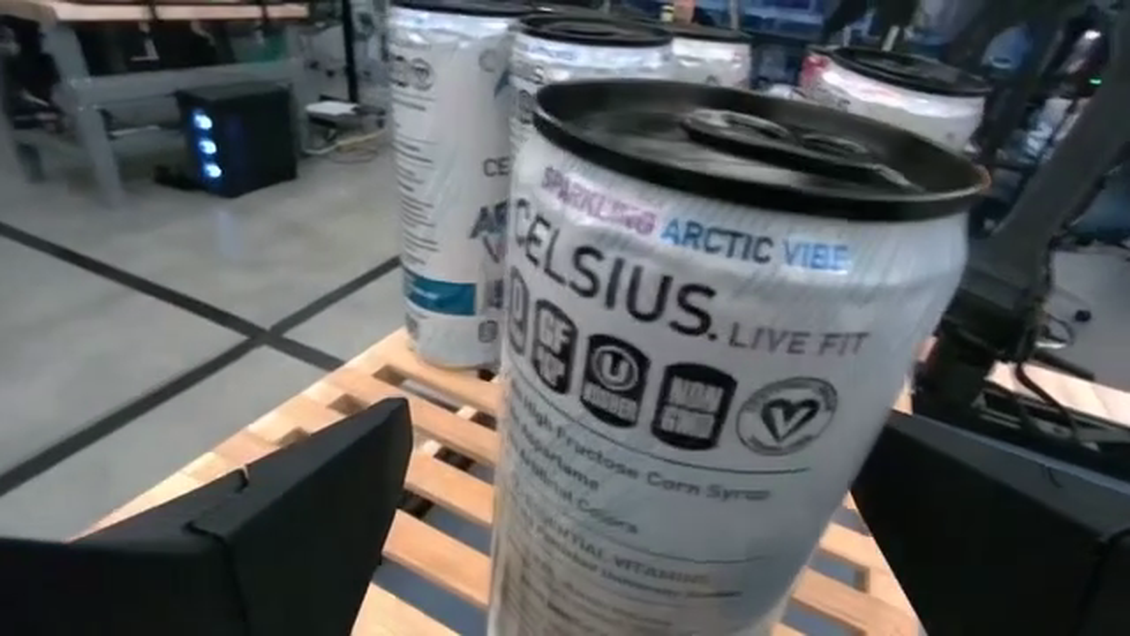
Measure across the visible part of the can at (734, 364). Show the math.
True size ≈ 4.6 cm
Edge pixels: (506, 354), (906, 373)
Size in pixels = √((906 − 506)² + (373 − 354)²) = 400 px
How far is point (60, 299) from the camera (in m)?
1.907
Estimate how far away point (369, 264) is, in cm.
231.6
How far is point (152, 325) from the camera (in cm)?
183.6
